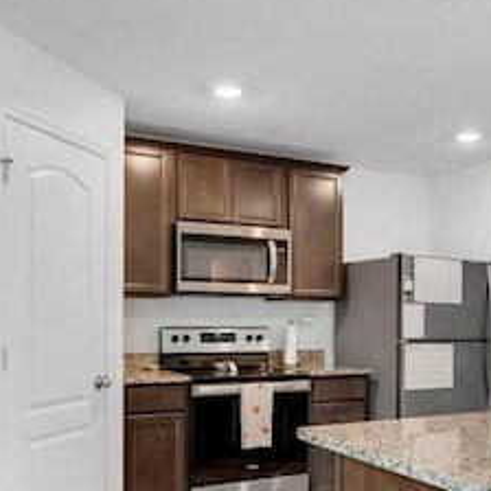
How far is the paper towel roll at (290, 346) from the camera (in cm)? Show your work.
Edges: (290, 321), (290, 367)
Physical size ~ 31.1 cm
Size in pixels = 367 - 321 = 46 px
Focal length ~ 700 px
Distance from the camera = focal length * physical size / size in pixels = 700 * 31.1 / 46 = 473.3 cm
